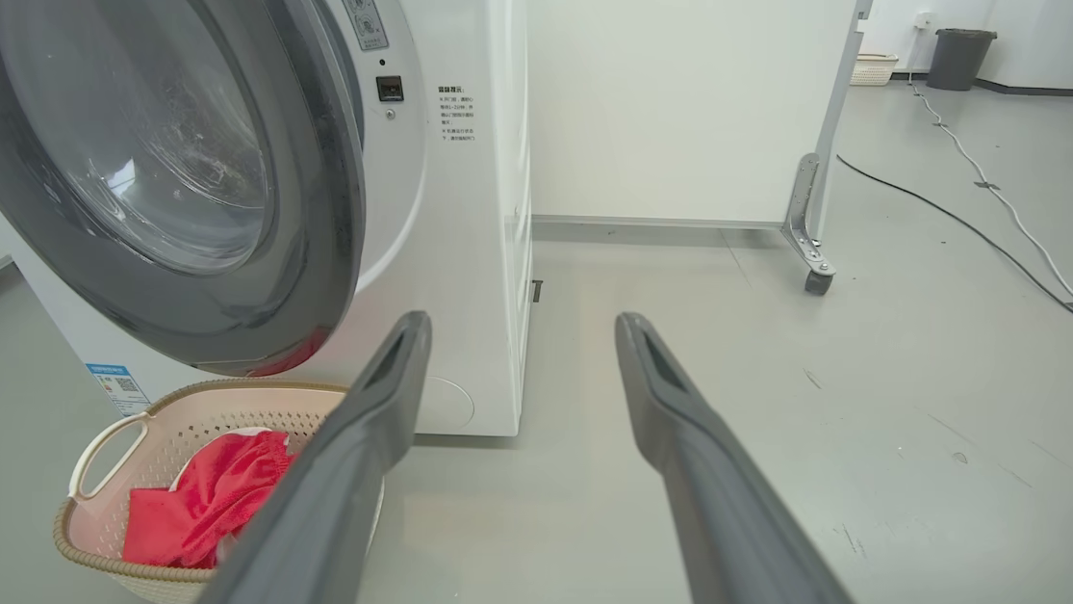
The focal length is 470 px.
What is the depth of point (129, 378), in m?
0.615
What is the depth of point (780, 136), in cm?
90.0
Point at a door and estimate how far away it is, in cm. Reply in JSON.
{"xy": [311, 225], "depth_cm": 31.9}
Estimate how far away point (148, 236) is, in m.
0.478
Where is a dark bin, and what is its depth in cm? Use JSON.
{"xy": [958, 56], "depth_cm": 238.5}
